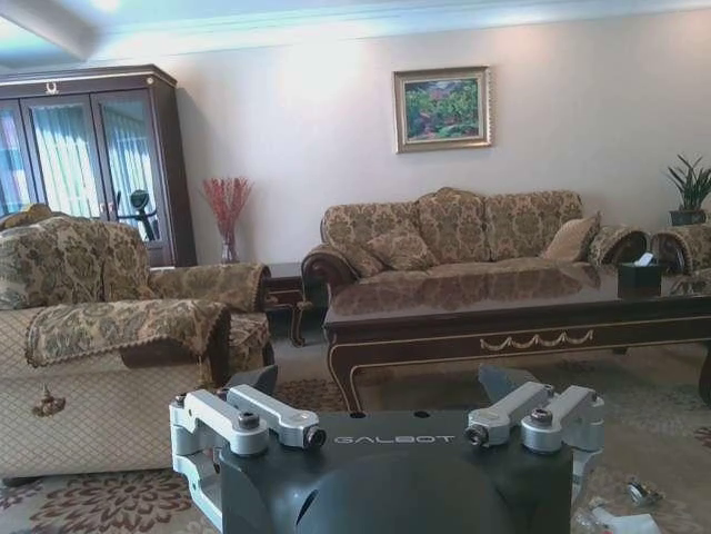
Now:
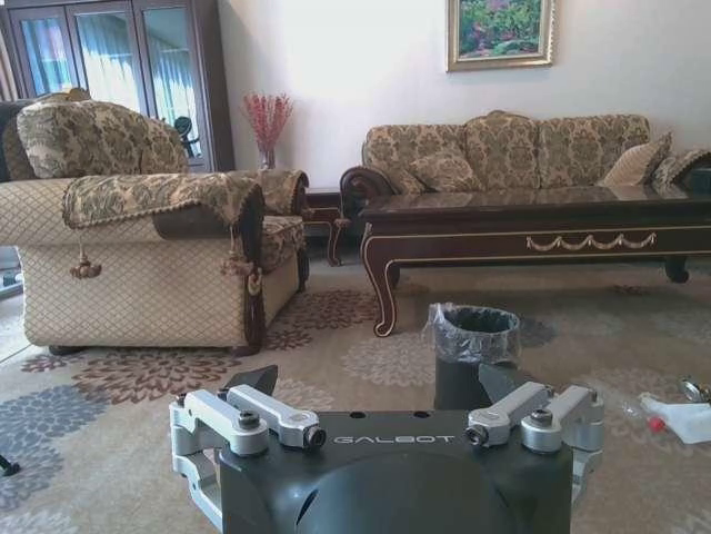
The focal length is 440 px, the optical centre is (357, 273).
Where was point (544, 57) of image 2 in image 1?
[485, 139]
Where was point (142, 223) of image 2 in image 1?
[109, 357]
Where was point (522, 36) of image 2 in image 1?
[463, 121]
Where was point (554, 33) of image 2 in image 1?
[492, 119]
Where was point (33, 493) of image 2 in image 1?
out of view
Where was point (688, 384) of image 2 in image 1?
[632, 487]
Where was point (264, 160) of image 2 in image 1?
[225, 241]
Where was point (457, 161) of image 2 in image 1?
[411, 239]
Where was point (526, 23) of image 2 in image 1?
[466, 110]
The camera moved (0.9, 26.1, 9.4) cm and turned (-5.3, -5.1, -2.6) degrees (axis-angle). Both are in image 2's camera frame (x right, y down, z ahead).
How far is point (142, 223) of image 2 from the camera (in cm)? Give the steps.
In image 1: (109, 357)
Lens distortion: small
Corrected for the turn = (109, 357) rotated by (5.3, 5.1, 2.6) degrees = (158, 303)
Parallax in y = 303 - 223 = 80 px
Pixels from centre = 303 - 273 = 30 px
Depth = (focal length * move down - pixels from centre * move ahead) / parallax = (440 * 26.1 - 30 * 9.4) / 80 = (11484 - 282) / 80 = 11202 / 80 = 140.0 cm
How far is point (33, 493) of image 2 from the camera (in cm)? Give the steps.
In image 1: out of view, so can't triangulate
Depth: about 97.1 cm
